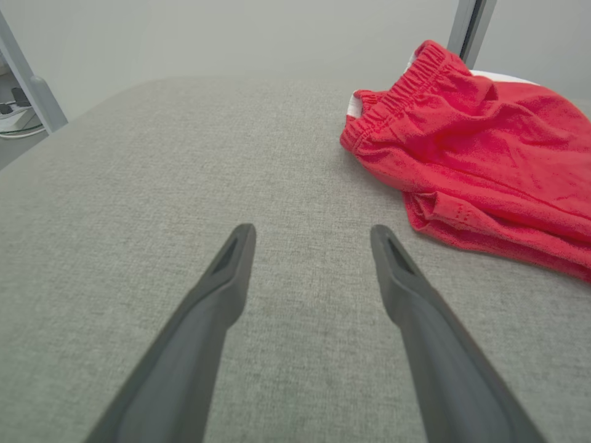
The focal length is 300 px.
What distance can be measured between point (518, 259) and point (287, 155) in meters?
0.17

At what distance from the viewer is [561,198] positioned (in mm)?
149

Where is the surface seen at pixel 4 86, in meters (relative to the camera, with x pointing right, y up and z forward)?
(-1.364, 0.634, 1.438)

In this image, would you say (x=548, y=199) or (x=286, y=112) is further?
(x=286, y=112)

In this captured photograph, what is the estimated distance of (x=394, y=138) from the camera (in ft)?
0.57

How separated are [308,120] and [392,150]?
13.1 cm

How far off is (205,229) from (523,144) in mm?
203

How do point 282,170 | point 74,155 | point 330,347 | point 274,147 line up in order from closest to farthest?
point 330,347
point 282,170
point 274,147
point 74,155

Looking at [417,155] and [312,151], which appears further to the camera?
[312,151]

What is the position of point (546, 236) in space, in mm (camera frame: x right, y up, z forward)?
(132, -8, 145)

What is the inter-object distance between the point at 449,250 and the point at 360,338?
0.242 feet

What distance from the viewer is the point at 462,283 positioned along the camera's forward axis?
152 millimetres

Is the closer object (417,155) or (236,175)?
(417,155)

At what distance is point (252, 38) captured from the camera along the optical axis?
63.4 cm

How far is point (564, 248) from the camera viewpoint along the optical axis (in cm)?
13.9

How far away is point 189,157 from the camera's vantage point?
9.89 inches

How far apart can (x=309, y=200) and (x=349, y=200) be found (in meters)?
0.03

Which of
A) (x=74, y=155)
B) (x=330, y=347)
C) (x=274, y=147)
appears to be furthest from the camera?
(x=74, y=155)

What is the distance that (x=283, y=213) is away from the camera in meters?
0.20

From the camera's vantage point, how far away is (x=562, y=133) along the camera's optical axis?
0.17 meters

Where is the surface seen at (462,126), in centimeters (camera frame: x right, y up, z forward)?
(9.7, 5.5, 16.4)

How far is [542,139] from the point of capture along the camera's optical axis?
171 mm

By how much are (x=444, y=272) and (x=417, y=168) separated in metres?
0.06
